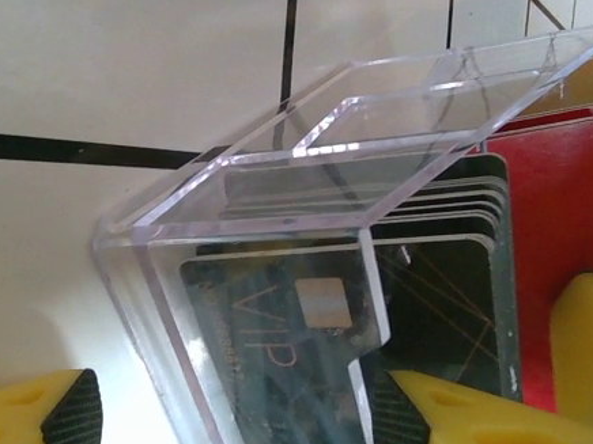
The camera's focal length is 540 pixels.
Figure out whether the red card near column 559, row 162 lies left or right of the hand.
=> right
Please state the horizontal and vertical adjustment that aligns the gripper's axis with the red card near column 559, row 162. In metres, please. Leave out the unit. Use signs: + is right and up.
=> [0.066, 0.031]
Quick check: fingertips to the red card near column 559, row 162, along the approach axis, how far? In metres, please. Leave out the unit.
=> 0.032
